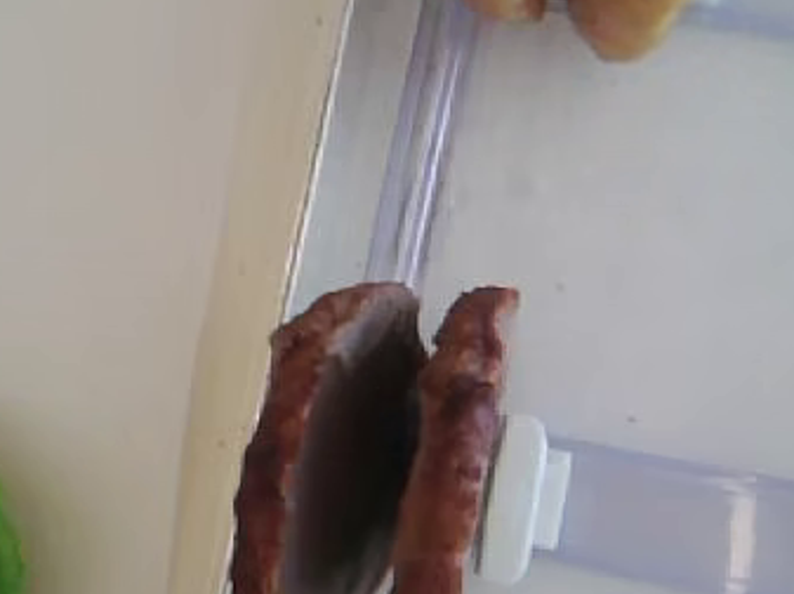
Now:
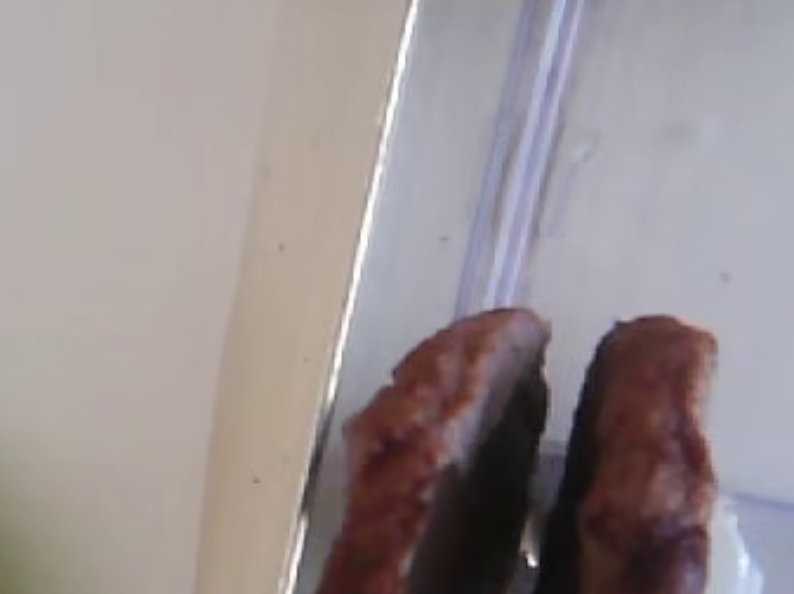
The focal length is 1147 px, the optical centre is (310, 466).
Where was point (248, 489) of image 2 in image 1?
[216, 451]
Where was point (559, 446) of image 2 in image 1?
hidden
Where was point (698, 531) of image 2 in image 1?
[488, 384]
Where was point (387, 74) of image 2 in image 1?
[316, 150]
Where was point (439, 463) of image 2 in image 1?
[328, 351]
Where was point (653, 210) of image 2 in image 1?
[506, 242]
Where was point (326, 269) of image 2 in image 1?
[273, 287]
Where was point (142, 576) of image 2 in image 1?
[135, 520]
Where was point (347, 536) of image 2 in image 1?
[268, 400]
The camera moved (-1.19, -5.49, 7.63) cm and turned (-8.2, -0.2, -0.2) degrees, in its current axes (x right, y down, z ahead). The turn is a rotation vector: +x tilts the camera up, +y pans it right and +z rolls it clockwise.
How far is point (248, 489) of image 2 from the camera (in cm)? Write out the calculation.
In image 1: (216, 451)
Lens distortion: small
With the camera's turn undone = (216, 451) rotated by (8.2, 0.2, 0.2) degrees = (219, 285)
Disparity in y = 285 - 489 = -204 px
Pixels from centre = 285 - 466 = -181 px
Depth = (focal length × move down - pixels from centre × move ahead) / disparity = (1147 × (-5.49) - (-181) × 7.63) / (-204) = (-6297.03 - (-1381.03)) / (-204) = -4916 / (-204) = 24.1 cm
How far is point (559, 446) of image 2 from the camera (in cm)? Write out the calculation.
In image 1: hidden, so can't triangulate
Depth by eye ≈ 23.0 cm
